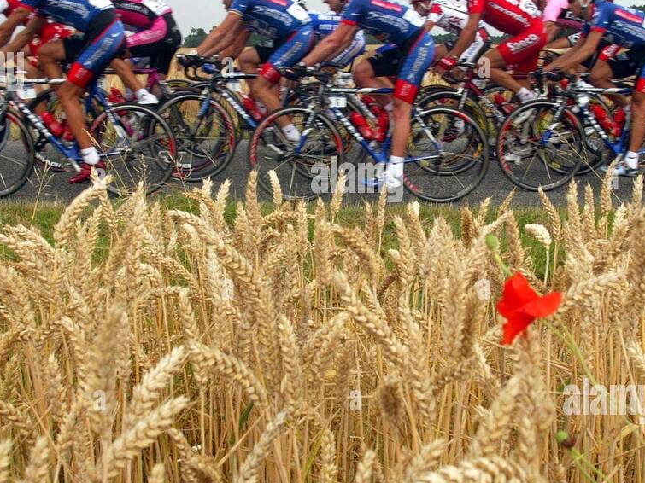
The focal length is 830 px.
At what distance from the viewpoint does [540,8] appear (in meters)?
10.8

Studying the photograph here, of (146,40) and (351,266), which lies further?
(146,40)

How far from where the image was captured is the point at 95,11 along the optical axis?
815 centimetres

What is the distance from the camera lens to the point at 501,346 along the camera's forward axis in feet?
5.40

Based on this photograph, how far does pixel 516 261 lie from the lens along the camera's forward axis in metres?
2.22

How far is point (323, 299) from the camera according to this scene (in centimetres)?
238

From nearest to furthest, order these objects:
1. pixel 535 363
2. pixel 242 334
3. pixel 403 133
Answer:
pixel 535 363 → pixel 242 334 → pixel 403 133

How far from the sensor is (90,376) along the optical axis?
0.93 metres

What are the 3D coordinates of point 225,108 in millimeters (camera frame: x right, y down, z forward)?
(-1007, -1380, 8649)

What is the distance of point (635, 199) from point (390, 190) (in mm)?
5503

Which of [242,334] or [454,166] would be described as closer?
[242,334]

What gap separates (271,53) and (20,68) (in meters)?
2.66

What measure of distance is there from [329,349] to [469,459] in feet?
1.64

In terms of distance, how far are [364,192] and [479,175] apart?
4.00 feet

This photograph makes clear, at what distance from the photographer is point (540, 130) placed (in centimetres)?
855

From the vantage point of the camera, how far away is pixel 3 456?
0.86 meters

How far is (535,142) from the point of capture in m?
8.41

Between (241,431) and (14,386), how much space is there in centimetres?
58

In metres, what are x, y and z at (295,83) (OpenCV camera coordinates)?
(-0.27, -1.58, 8.25)

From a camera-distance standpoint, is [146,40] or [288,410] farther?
[146,40]

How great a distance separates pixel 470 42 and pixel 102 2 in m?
3.87

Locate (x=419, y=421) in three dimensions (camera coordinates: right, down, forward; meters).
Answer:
(0.18, 0.34, 1.57)

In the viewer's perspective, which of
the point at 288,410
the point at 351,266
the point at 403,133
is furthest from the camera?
the point at 403,133
